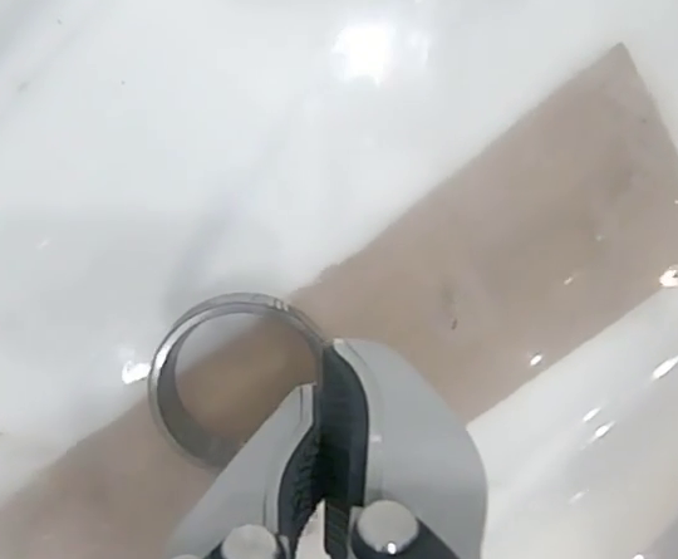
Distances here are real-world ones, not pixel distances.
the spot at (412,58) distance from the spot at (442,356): 74mm.
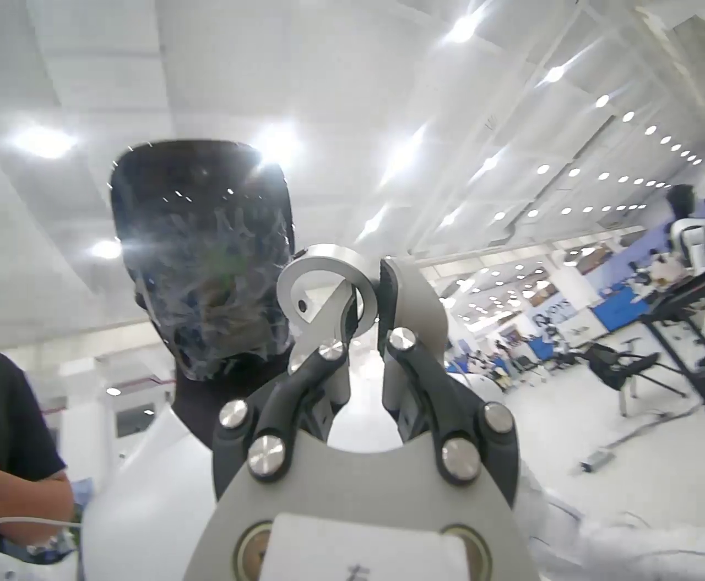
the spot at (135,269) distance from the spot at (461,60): 3923mm.
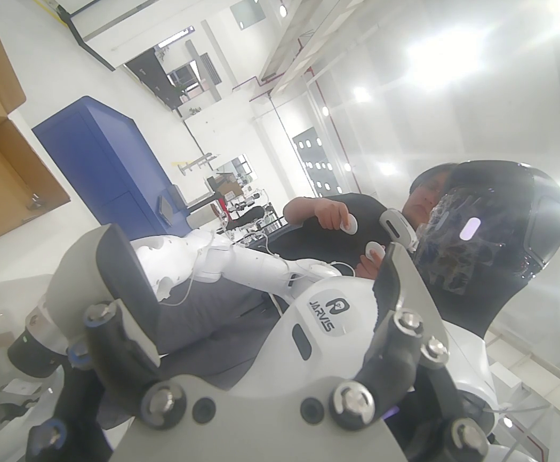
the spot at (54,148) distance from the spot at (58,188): 315mm.
